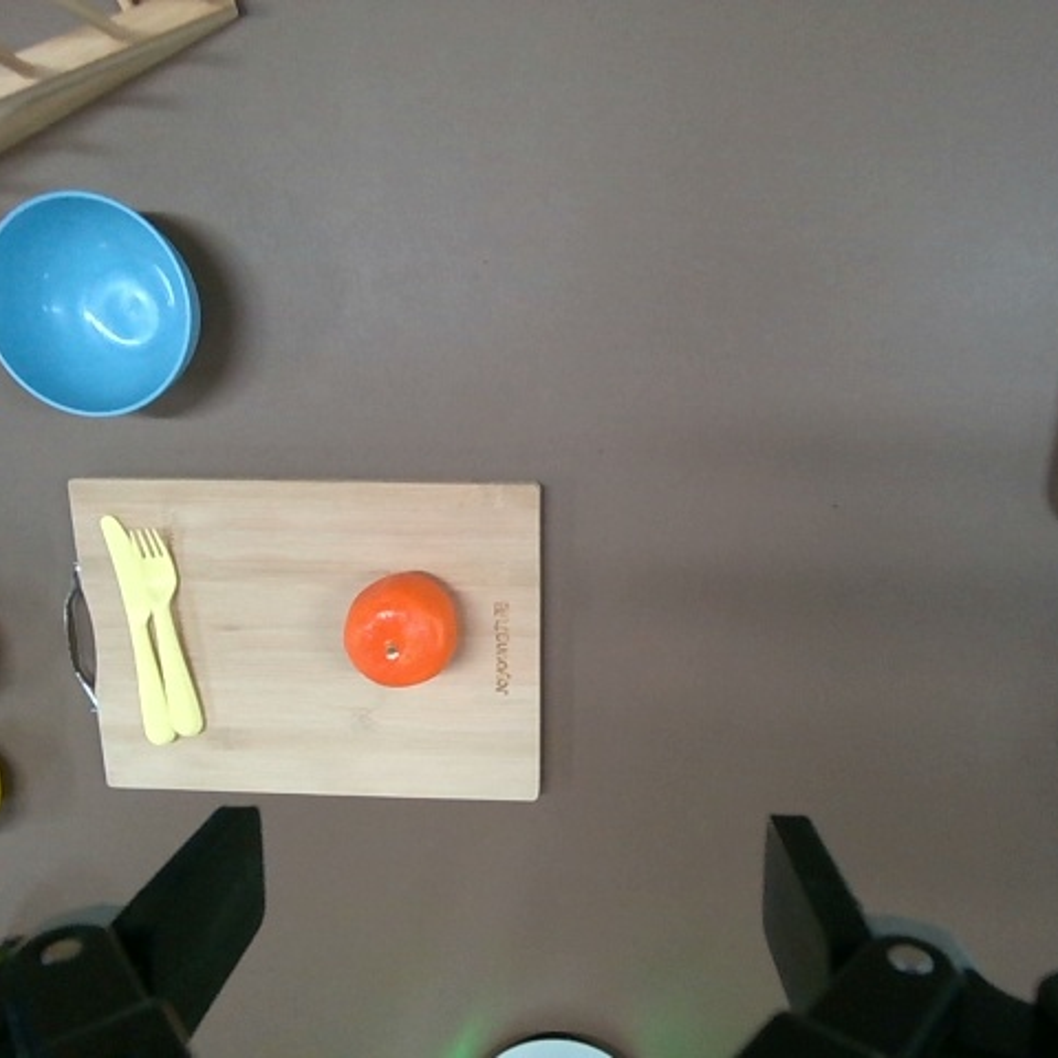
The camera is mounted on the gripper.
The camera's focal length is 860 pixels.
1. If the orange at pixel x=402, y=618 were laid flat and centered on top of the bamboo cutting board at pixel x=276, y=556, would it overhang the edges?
no
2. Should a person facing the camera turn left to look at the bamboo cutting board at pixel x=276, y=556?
no
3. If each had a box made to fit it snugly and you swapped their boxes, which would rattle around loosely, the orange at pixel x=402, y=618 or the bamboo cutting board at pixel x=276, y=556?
the orange
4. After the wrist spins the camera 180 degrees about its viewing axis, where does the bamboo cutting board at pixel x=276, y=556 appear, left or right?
right
